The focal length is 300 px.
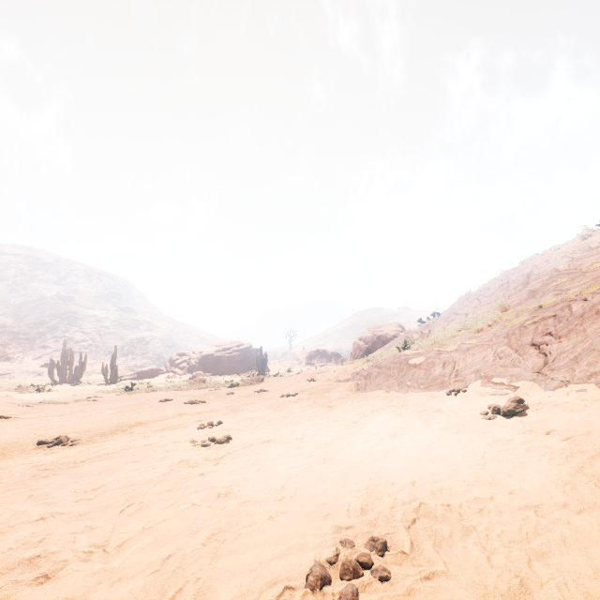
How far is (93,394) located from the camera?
1739 centimetres

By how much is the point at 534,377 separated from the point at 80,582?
22.1ft

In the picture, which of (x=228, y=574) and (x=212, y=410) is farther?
(x=212, y=410)

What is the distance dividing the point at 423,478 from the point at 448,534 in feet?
3.15

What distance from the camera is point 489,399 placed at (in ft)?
18.0

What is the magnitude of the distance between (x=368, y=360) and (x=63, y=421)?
10.1 meters

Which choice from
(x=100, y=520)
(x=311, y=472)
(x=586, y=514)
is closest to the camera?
(x=586, y=514)

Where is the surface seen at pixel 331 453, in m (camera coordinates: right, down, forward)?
(0.42, 2.05, 4.01)

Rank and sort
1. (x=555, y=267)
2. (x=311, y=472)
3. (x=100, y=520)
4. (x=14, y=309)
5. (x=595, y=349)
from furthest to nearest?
1. (x=14, y=309)
2. (x=555, y=267)
3. (x=595, y=349)
4. (x=311, y=472)
5. (x=100, y=520)

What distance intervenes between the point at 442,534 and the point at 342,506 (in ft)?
2.56

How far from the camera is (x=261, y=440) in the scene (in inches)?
191

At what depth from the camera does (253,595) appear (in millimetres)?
1618

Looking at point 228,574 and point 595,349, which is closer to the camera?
point 228,574

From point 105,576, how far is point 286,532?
1.14 metres

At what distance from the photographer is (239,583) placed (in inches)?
66.4

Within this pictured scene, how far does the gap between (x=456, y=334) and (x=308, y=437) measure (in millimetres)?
6831

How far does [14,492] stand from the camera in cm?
319

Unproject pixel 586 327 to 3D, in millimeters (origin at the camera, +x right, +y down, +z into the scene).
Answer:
(5094, 492, 5336)

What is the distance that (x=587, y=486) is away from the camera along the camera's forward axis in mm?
2455

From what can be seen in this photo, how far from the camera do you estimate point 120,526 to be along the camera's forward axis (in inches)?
95.3

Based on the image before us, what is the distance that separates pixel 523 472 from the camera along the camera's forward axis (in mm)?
2883

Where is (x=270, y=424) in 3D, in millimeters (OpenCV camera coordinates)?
(-604, 2541, 6137)

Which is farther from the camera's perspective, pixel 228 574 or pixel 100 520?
pixel 100 520
